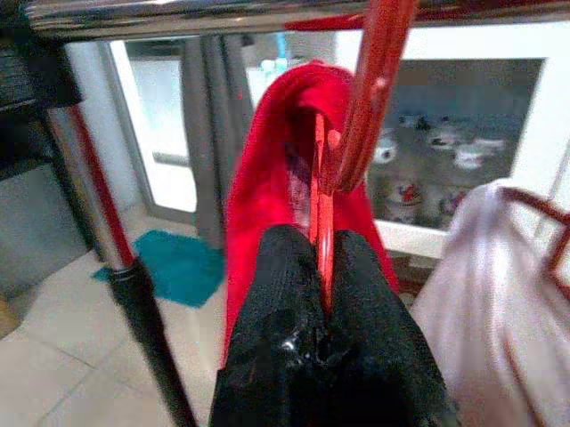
camera range to the point at (545, 46): 0.494 m.
which nearer the point at (304, 18) vs the point at (320, 315): The point at (320, 315).
larger camera distance the point at (203, 165) or the point at (369, 257): The point at (203, 165).
viewer distance to the point at (186, 115): 1.056 m.
measured depth of the point at (269, 125): 0.128 m.
